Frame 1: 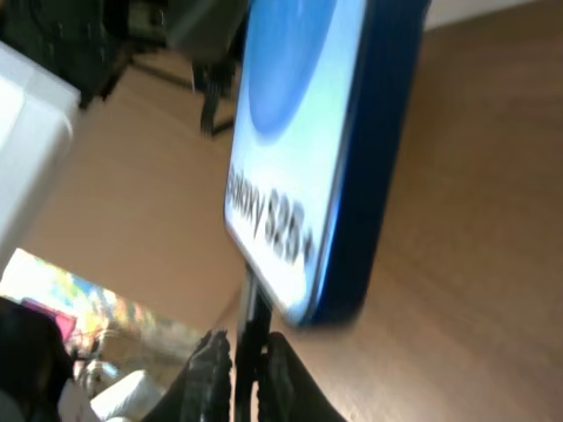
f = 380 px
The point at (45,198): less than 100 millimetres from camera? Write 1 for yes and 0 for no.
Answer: 0
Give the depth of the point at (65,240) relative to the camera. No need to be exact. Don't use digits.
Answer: seven hundred ninety-one millimetres
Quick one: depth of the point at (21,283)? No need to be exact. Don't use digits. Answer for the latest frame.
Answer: two thousand two hundred five millimetres
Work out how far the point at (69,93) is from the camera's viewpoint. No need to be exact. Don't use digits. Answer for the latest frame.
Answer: two hundred one millimetres
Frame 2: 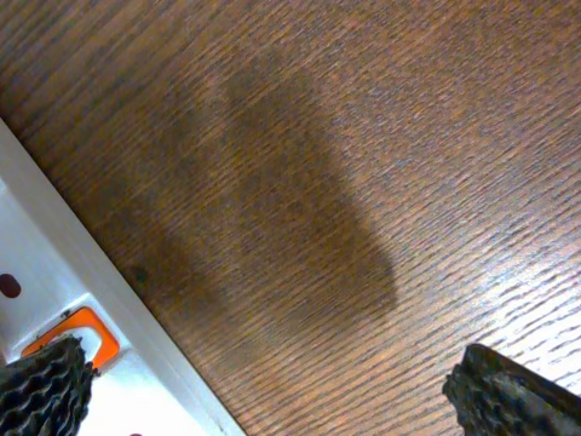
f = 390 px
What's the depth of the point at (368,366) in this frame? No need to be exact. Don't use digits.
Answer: one hundred twenty-five millimetres
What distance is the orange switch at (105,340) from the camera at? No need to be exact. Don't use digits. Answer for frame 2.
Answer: one hundred six millimetres
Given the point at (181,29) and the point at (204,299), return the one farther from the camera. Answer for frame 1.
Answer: the point at (204,299)
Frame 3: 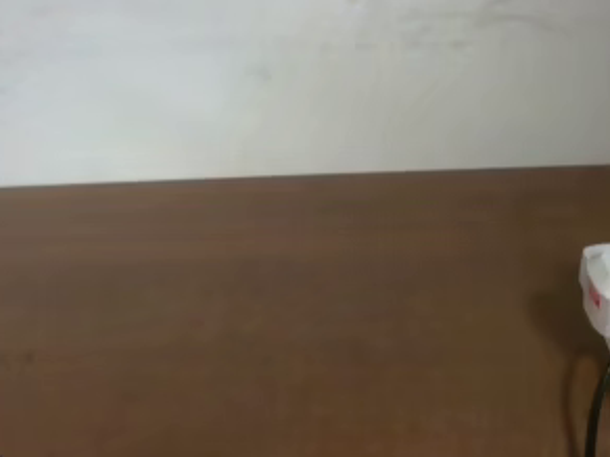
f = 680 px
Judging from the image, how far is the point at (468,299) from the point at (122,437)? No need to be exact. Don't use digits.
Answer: two hundred twenty-five millimetres
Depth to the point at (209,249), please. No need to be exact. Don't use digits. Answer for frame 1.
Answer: eight hundred sixty-one millimetres
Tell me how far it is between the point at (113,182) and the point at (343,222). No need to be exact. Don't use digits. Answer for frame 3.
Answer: two hundred forty-five millimetres
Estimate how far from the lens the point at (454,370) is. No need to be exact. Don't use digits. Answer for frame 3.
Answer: three hundred seventy millimetres
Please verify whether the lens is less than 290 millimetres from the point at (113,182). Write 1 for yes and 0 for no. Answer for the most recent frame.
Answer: 0
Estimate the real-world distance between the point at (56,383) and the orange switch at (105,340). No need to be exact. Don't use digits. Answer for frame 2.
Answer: twenty-five millimetres
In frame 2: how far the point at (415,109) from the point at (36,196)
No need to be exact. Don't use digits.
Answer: one hundred ten millimetres
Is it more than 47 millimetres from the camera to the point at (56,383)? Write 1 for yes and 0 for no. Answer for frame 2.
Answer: 1
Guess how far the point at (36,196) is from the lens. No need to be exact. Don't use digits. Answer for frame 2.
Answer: one hundred nine millimetres
